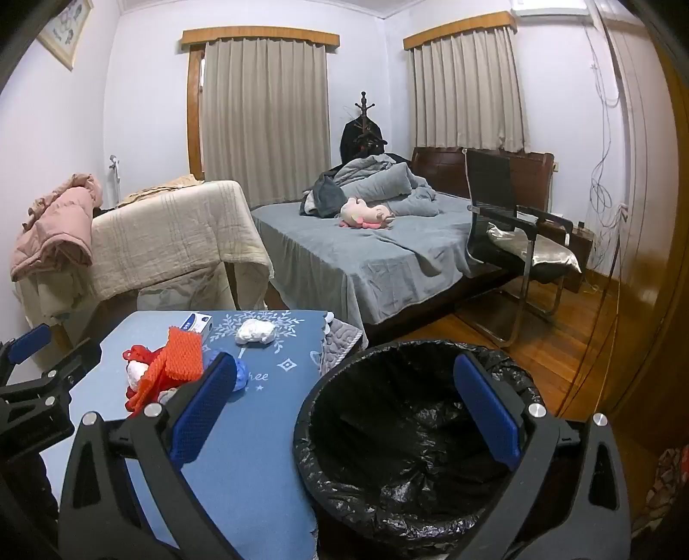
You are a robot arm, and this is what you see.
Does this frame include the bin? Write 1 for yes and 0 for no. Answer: 1
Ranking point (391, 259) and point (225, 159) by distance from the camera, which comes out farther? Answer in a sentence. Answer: Point (225, 159) sits farther back.
